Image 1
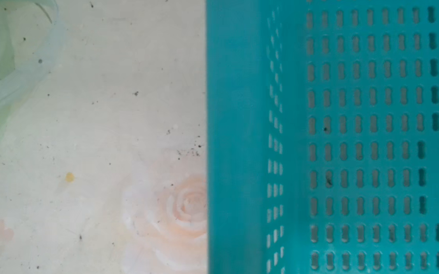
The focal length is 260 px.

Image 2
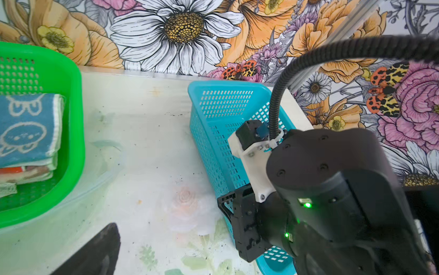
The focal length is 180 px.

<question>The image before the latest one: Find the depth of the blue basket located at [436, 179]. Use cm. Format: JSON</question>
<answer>{"answer_cm": 13.7}</answer>
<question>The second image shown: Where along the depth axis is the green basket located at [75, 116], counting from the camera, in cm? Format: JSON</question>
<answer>{"answer_cm": 24.9}</answer>
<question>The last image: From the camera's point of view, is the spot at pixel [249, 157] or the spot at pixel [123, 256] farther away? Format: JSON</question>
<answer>{"answer": "spot at pixel [123, 256]"}</answer>
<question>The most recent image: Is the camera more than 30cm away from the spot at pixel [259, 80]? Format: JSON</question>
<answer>{"answer": true}</answer>
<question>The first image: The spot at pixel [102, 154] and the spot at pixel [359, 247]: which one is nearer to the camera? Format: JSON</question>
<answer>{"answer": "spot at pixel [359, 247]"}</answer>
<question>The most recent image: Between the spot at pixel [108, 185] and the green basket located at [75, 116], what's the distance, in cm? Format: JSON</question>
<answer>{"answer_cm": 12.4}</answer>
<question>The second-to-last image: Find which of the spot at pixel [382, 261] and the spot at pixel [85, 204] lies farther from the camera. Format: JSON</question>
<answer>{"answer": "spot at pixel [85, 204]"}</answer>
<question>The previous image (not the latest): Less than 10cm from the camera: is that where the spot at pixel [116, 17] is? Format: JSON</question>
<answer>{"answer": false}</answer>
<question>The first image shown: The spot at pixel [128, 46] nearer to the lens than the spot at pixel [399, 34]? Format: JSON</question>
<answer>{"answer": false}</answer>
